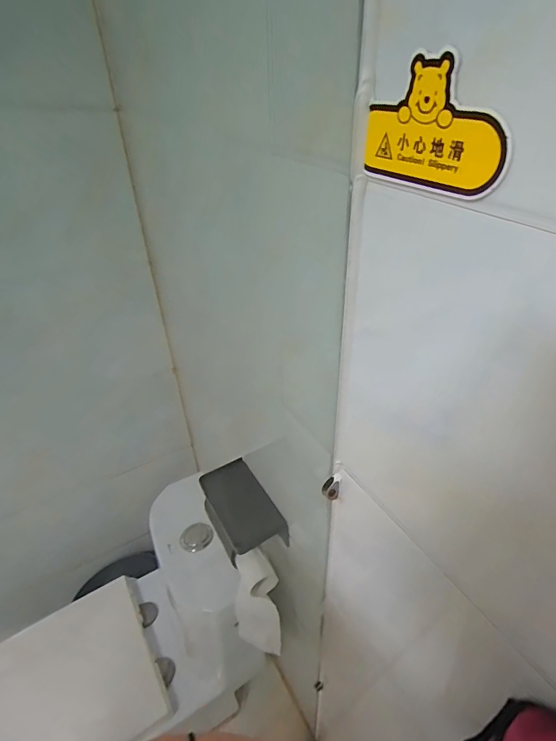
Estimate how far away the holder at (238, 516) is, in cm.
73.7
